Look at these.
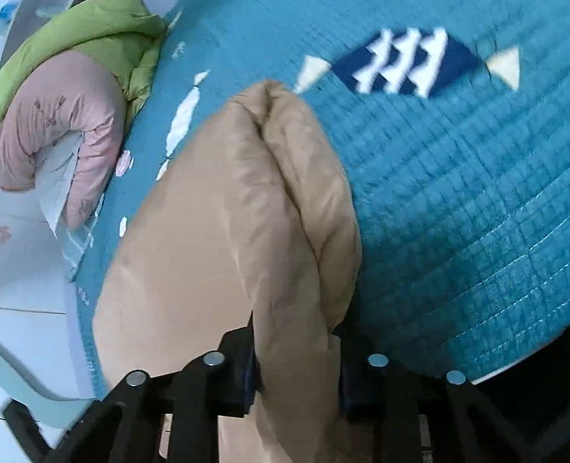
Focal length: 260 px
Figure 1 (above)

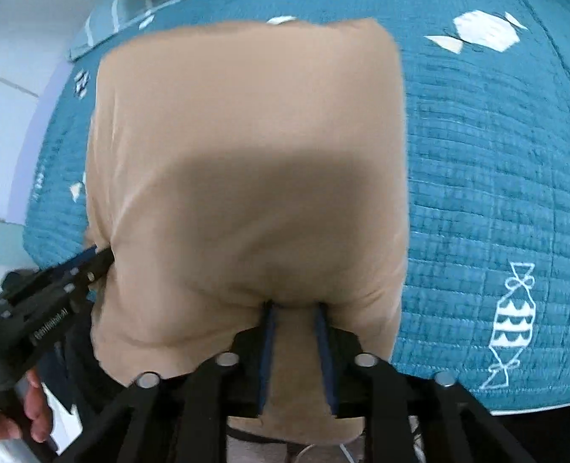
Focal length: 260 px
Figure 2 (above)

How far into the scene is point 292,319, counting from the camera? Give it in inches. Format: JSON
{"estimate_in": 4.7}
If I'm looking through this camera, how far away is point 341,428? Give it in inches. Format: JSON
{"estimate_in": 4.1}
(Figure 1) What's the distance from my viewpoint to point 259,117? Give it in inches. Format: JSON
{"estimate_in": 5.9}
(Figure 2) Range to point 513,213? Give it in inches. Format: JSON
{"estimate_in": 4.6}
